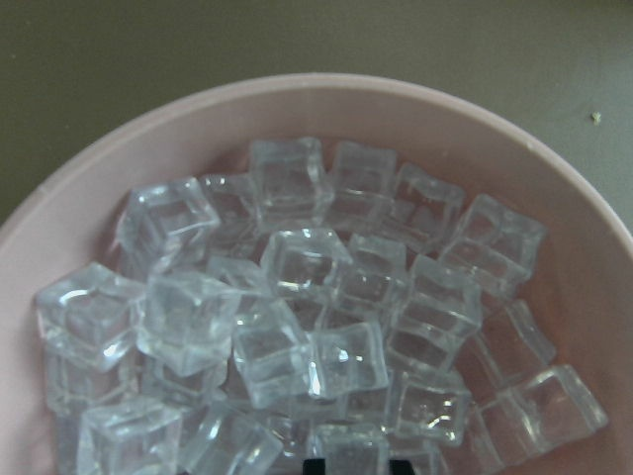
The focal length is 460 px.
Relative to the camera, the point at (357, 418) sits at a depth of 16.4 cm.
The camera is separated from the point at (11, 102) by 19.5 cm.
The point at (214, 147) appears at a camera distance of 13.2 cm.
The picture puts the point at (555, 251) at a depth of 14.6 cm.
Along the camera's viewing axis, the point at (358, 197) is 15.3 cm out.
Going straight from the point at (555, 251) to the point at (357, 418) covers 8.8 cm.
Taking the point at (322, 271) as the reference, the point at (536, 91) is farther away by 7.1 cm.
